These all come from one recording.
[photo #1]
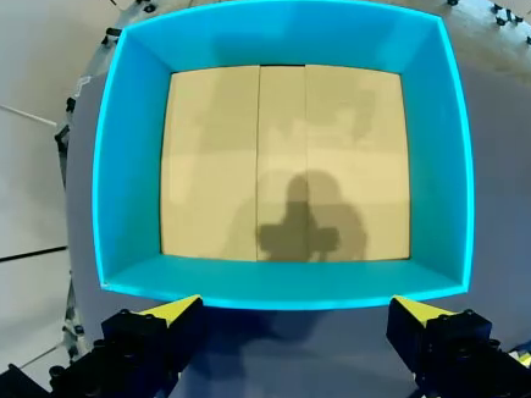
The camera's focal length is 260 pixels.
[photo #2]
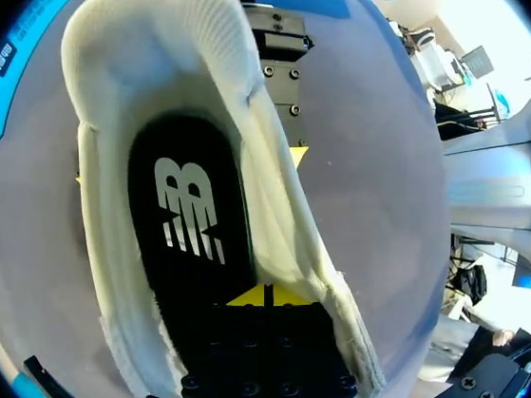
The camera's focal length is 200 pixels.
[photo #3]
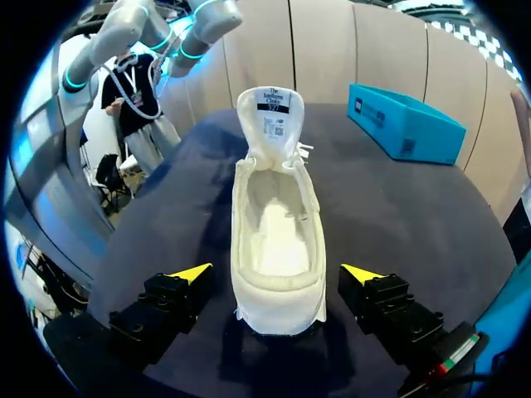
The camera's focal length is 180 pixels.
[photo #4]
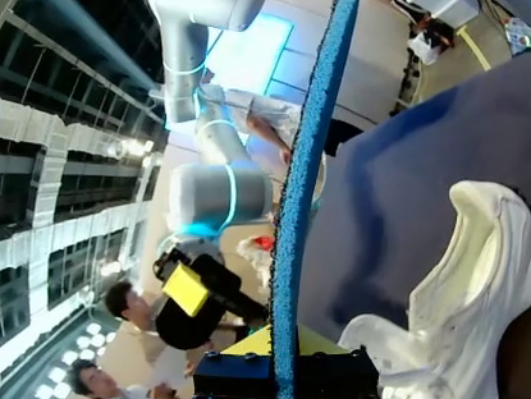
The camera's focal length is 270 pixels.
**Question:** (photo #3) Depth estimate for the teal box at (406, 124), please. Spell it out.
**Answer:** Twenty-eight centimetres.

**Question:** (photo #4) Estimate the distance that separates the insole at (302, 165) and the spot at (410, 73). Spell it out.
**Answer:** Two hundred seventy-six centimetres.

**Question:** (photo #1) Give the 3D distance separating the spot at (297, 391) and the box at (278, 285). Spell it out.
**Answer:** Twenty-five centimetres.

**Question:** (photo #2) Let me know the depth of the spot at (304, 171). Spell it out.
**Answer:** Fifteen centimetres.

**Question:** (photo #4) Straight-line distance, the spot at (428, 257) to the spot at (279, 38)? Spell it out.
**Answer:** One hundred eighty-four centimetres.

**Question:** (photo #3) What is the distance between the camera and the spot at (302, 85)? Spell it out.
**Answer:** One hundred thirty-one centimetres.

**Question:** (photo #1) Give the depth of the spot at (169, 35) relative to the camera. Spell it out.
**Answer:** Twenty-six centimetres.

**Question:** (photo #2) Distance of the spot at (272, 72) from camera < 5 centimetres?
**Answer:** Nope.

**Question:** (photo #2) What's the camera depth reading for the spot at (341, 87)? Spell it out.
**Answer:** Seventeen centimetres.

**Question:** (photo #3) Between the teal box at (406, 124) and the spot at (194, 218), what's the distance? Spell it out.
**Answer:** Forty-eight centimetres.

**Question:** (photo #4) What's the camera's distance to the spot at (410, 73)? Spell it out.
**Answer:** Two hundred fourteen centimetres.

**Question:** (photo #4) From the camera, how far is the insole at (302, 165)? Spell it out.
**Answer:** Seven centimetres.

